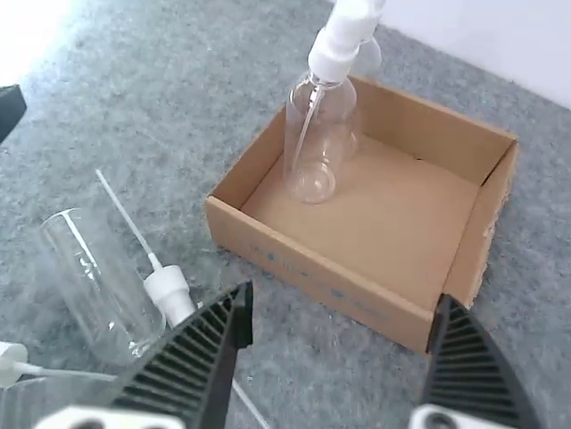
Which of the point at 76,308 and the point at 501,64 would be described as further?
the point at 501,64

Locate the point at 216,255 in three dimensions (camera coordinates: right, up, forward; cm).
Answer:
(-5.4, -2.8, 28.1)

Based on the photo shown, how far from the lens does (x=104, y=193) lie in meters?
0.30

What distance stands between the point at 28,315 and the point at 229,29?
331mm

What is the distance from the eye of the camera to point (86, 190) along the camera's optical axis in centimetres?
30.1

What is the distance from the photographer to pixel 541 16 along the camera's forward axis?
1.207ft

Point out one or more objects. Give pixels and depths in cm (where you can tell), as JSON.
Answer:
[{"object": "capped spray bottle", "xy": [318, 134]}, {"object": "clear bottle", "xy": [90, 278]}, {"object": "cardboard box", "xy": [312, 269], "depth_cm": 24.0}]

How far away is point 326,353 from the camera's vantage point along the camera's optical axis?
241 millimetres

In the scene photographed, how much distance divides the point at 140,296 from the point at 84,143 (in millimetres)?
152

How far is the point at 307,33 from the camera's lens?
432 millimetres

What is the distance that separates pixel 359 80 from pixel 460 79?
157 mm

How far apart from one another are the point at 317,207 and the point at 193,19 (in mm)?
268

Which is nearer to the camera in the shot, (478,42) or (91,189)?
(91,189)

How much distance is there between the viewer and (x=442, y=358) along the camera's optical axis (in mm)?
91

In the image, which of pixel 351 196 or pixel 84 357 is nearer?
pixel 84 357

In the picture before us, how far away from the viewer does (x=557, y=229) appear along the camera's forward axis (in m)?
0.31

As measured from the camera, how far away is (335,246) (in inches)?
11.35

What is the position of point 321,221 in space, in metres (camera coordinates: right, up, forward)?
(0.021, -0.004, 0.302)
